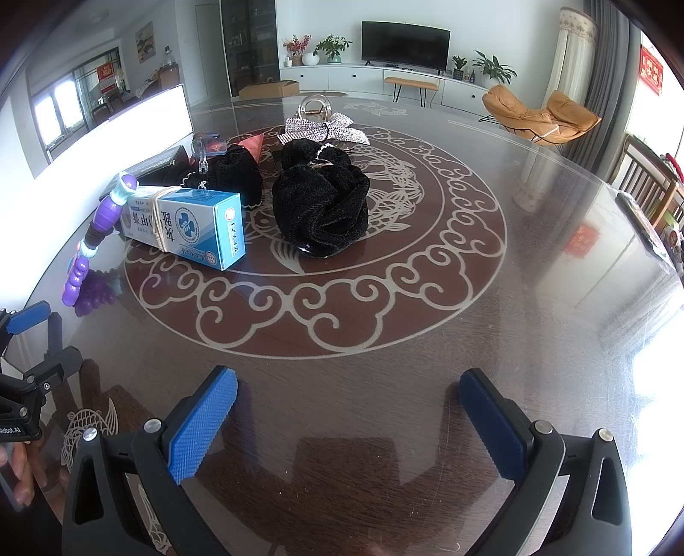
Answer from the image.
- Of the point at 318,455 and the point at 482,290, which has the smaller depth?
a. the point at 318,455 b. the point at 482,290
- a
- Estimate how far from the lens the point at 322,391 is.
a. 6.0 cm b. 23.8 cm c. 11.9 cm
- c
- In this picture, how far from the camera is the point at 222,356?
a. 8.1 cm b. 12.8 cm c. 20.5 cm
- b
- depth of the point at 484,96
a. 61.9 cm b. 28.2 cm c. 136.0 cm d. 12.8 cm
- c
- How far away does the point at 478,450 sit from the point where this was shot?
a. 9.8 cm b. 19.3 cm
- a
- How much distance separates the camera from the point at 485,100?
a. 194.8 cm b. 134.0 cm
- b
